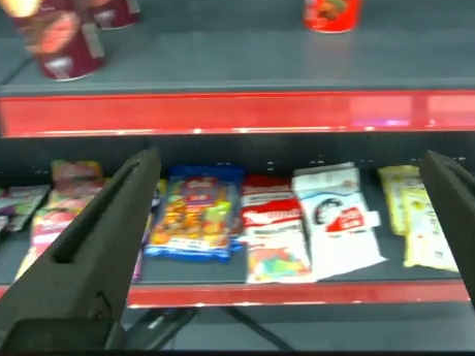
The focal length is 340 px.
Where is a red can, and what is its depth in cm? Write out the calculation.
Location: (333, 1)
Opposite edges: (305, 8), (359, 8)
Size in the image = 359 - 305 = 54 px
Actual size ≈ 6.8 cm
Distance = focal length × actual size / size in the image = 340 × 6.8 / 54 = 42.8 cm
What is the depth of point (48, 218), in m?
0.688
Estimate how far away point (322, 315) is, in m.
0.974
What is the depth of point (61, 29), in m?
0.319
